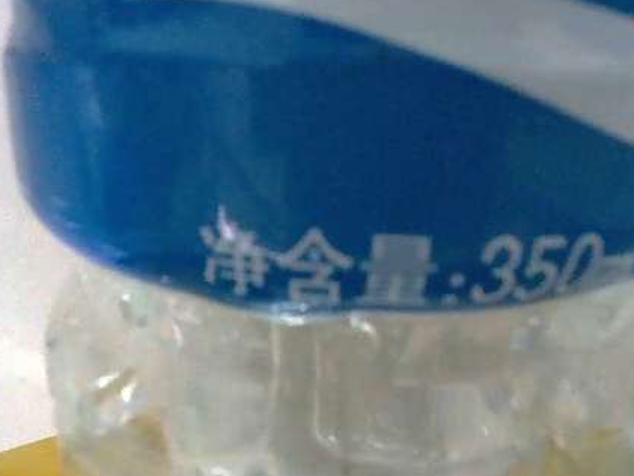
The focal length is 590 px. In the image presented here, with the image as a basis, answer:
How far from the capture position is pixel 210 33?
0.097m

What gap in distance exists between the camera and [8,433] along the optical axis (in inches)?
4.26

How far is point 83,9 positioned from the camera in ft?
0.317

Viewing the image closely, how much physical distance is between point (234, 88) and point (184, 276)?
3.3cm

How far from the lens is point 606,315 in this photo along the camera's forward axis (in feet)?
0.337

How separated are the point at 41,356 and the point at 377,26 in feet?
0.264

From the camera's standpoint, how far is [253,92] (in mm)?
97

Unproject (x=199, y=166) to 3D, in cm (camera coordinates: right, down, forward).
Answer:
(-1.9, -1.2, 9.8)

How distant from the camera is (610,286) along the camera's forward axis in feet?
0.337

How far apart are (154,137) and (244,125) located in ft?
0.050

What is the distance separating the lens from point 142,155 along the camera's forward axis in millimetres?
99

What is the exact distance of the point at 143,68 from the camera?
0.098 m

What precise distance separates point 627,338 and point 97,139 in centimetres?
9.8

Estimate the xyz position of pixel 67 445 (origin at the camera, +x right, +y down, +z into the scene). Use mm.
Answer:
(-33, 28, 80)
